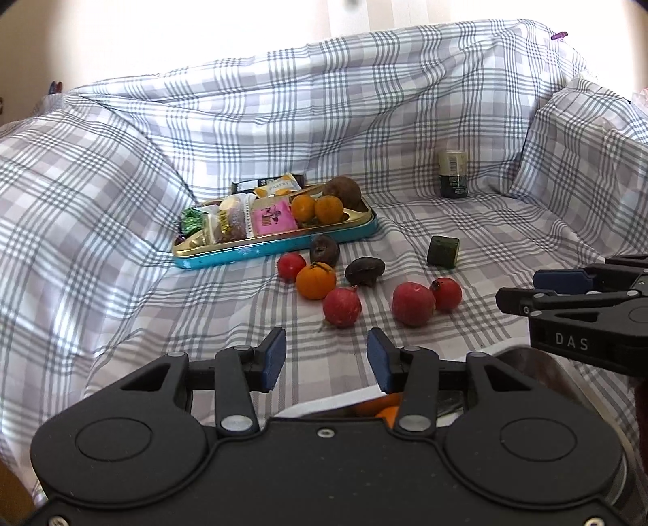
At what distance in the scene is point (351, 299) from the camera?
26.5 cm

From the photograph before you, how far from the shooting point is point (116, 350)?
23.7 centimetres

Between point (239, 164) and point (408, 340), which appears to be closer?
point (408, 340)

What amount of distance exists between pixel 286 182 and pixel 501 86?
18.05 inches

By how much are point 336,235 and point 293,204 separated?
2.85 inches

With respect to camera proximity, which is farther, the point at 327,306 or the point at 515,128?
the point at 515,128

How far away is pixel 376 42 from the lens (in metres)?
0.430

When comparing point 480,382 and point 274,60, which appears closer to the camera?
point 480,382

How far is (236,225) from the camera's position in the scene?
0.386m

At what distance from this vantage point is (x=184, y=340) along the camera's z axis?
27.3cm

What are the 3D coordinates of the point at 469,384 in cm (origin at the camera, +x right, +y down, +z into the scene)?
(4.3, 3.7, 8.0)

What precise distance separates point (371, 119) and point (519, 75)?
34.0 centimetres

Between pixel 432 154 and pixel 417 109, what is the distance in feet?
0.307

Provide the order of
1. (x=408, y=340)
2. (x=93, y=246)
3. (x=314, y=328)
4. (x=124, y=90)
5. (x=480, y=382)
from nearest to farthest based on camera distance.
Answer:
(x=480, y=382)
(x=408, y=340)
(x=314, y=328)
(x=93, y=246)
(x=124, y=90)

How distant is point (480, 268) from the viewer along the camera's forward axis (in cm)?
33.1

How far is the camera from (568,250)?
1.026 ft

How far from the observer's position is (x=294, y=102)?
50.2 centimetres

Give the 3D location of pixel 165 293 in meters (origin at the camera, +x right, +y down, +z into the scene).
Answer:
(-0.206, 0.037, 0.347)

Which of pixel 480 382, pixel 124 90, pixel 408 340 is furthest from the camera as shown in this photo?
pixel 124 90

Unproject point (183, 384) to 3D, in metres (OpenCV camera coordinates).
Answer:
(-0.043, 0.036, 0.079)

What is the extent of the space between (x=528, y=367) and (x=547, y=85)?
0.635m

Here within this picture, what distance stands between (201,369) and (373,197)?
0.510 meters

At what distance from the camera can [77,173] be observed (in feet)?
1.034
